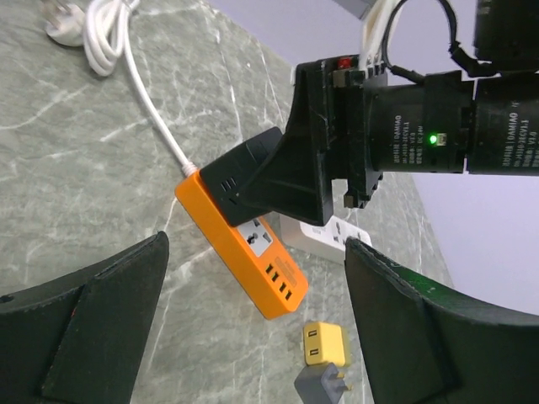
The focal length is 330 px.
the white power strip located at x=337, y=238 forward distance from tips along the gripper's axis = 0.153m
distance from fingertips to the grey plug located at x=324, y=388 = 0.210m
the white power strip located at x=337, y=238 lateral offset from the fingertips = Right by 0.091m
